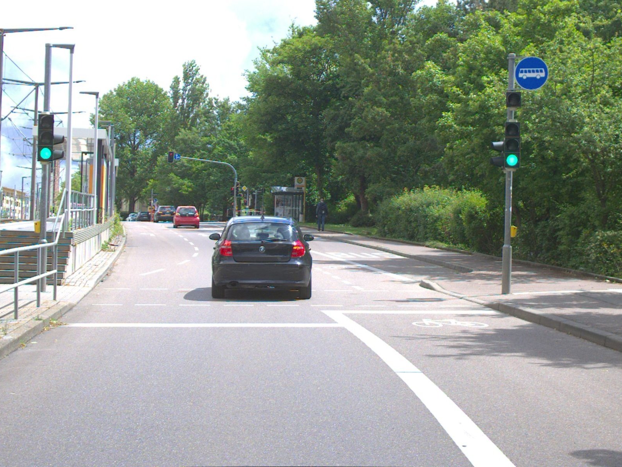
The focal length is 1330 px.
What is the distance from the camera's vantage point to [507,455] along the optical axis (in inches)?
330

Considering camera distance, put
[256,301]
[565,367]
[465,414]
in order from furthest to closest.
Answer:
1. [256,301]
2. [565,367]
3. [465,414]

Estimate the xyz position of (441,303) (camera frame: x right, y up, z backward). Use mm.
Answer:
(2186, -1162, -22307)

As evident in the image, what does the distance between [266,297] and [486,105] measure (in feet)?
40.7

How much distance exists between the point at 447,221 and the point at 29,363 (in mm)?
39816

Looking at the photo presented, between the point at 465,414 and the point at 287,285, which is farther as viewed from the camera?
the point at 287,285

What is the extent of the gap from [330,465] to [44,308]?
1100cm

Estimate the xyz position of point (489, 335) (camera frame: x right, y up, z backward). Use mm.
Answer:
(2236, -1262, -16723)

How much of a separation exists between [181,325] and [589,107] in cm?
1462

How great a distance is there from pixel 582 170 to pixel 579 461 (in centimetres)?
2519

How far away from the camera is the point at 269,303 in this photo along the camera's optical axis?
852 inches

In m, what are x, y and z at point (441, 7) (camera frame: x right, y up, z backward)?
(7.54, 13.01, -77.31)

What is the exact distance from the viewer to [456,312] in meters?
20.2

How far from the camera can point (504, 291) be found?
24.6 m

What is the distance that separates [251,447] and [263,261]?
1296 centimetres

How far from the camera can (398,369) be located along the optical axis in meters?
12.9

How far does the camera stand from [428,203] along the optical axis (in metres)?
54.4

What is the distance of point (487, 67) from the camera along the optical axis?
35.9 metres

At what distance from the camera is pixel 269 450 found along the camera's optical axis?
845 centimetres

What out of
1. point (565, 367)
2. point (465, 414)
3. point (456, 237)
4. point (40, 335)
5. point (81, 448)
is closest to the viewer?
point (81, 448)

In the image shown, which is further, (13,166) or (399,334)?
(13,166)

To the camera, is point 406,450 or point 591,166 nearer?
point 406,450

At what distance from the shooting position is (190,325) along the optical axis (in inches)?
686
